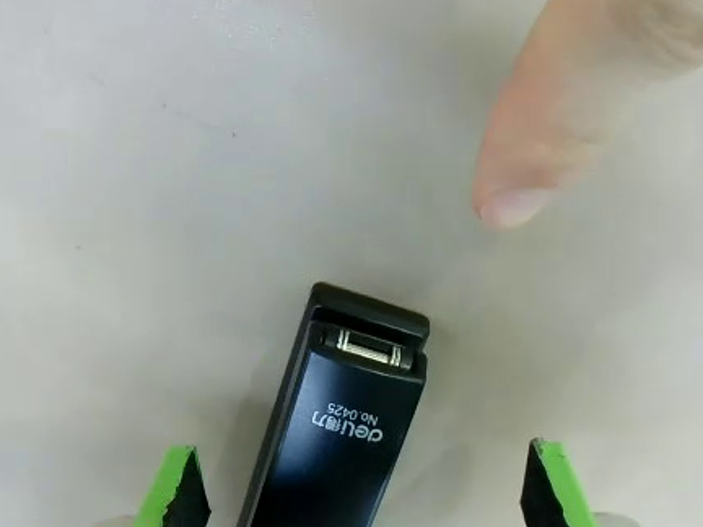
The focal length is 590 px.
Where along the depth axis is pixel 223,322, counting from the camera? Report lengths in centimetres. Approx. 15.8cm.
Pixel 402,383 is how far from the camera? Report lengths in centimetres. Approx. 12.3cm.
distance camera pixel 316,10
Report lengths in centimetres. Approx. 12.8cm.
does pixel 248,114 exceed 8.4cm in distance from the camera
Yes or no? Yes.
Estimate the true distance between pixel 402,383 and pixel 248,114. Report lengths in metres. Approx. 0.072m.
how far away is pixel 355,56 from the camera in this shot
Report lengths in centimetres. Approx. 13.1cm.
